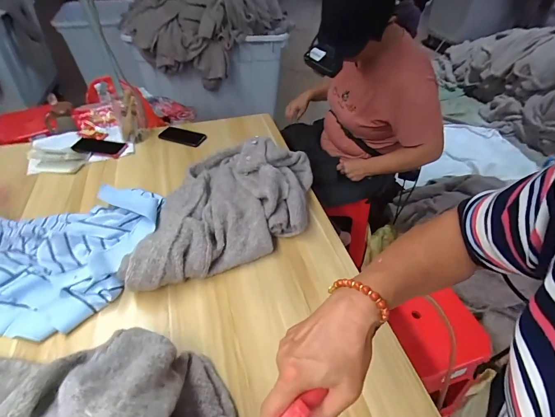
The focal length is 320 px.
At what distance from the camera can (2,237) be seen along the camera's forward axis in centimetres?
73.0

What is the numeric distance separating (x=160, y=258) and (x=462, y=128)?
2.449m

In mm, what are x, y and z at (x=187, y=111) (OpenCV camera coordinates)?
(-408, -439, 1448)

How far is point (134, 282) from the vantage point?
616mm

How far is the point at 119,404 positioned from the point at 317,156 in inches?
37.84

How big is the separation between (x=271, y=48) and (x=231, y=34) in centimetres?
27.9

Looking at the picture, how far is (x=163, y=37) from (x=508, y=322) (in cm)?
188.7

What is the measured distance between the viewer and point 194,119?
147.9 centimetres

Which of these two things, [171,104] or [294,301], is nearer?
[294,301]

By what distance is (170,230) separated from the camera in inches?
26.83

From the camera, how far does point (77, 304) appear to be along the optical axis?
2.068 ft

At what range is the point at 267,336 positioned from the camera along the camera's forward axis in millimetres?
638

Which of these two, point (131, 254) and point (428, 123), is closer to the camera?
point (131, 254)

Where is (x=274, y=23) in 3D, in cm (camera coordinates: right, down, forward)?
(-1.5, -101.4, 174.4)

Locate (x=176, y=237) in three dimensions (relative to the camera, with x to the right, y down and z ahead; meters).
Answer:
(-0.213, 0.061, 0.670)

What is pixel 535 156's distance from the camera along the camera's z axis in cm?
225.3

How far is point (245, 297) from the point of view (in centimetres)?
65.3

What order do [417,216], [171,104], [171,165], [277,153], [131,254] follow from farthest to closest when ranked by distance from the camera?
[417,216], [171,104], [171,165], [277,153], [131,254]

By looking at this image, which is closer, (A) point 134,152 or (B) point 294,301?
(B) point 294,301

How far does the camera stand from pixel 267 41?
1.699 metres

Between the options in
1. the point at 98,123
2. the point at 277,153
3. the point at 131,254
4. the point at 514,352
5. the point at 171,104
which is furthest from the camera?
the point at 171,104

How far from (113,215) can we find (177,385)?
1.488ft

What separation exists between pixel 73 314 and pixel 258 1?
1550 millimetres
